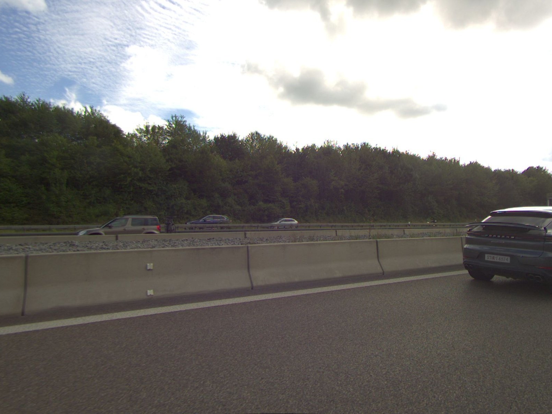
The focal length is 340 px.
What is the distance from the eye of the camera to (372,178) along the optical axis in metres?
67.2

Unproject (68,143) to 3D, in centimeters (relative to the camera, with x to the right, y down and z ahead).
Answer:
(-2695, -792, 4479)

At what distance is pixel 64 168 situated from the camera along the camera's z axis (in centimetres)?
4337

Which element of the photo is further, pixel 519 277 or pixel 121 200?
pixel 121 200

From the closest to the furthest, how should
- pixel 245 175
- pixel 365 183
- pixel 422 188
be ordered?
pixel 245 175
pixel 365 183
pixel 422 188

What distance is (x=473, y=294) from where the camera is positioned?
17.4 ft

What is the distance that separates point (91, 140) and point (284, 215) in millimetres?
29945

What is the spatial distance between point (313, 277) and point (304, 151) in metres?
63.4

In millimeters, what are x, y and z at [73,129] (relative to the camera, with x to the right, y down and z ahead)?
(-28786, -10641, 48939)

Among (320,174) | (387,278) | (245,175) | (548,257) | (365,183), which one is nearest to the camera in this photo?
(548,257)

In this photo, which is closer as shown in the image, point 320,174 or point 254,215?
point 254,215

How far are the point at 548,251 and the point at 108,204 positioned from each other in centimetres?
4704

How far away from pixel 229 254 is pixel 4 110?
191 feet

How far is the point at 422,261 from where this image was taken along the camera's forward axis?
597 cm

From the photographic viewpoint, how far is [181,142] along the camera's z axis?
5657 cm

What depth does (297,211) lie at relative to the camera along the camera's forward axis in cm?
5859

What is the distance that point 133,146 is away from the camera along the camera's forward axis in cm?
4877

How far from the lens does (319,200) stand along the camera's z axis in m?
62.9

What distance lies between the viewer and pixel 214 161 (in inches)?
2238

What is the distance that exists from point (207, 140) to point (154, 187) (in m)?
17.5

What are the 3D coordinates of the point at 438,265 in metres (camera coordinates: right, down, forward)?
(2.68, 0.93, 5.55)

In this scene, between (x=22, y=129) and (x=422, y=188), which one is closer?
(x=22, y=129)

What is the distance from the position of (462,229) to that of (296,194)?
56.1 meters
